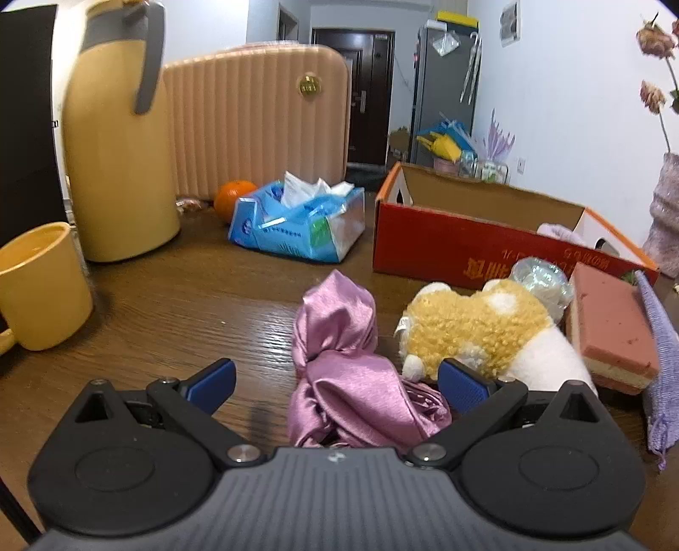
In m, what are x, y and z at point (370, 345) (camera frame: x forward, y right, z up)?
(0.179, 0.018, -0.036)

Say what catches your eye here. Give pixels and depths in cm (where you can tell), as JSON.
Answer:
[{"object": "dark wooden table", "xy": [170, 305], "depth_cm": 24.1}, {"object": "yellow mug", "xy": [43, 284]}, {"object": "lilac knitted cloth", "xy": [666, 381]}, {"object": "open red cardboard box", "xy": [446, 242], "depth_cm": 26.6}, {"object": "pink sponge block", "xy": [611, 335]}, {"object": "yellow-and-white plush toy", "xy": [488, 335], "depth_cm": 16.0}]

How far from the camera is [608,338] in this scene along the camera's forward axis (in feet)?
0.458

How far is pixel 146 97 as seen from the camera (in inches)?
8.88

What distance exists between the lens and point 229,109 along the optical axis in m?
0.369

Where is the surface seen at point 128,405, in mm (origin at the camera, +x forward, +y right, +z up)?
(78, -66, -38)

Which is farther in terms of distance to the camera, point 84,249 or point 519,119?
point 519,119

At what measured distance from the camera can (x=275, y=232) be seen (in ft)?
0.993

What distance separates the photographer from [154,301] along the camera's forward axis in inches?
9.59

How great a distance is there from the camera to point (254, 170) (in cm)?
41.4

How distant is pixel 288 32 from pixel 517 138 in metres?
3.065

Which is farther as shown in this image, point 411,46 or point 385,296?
point 411,46

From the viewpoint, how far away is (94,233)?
0.271 metres

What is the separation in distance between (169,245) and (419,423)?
335mm

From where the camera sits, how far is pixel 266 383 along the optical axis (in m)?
0.183

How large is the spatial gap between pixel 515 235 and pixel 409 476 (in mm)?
250

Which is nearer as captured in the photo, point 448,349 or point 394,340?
point 448,349

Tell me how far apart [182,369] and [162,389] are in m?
0.113
